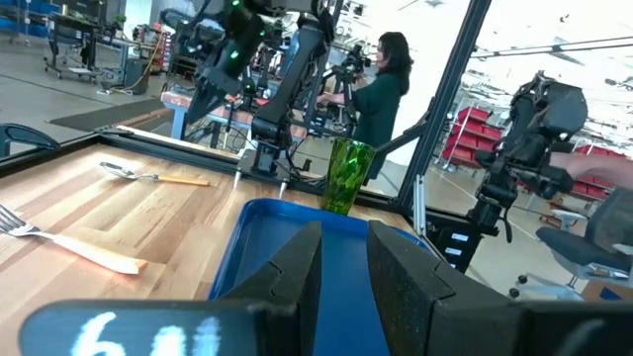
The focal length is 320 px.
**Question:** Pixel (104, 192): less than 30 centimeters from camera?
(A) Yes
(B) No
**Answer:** (B) No

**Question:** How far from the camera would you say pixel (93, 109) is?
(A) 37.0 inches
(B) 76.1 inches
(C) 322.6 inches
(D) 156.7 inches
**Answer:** (D) 156.7 inches

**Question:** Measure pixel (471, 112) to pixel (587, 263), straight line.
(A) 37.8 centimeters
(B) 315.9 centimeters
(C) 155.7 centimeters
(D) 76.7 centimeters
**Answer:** (B) 315.9 centimeters

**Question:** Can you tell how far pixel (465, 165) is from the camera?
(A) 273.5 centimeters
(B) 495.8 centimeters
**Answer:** (B) 495.8 centimeters

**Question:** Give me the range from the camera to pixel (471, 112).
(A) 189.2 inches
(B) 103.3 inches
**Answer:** (A) 189.2 inches

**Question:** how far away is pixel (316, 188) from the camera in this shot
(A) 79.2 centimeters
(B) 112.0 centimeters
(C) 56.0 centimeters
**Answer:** (A) 79.2 centimeters

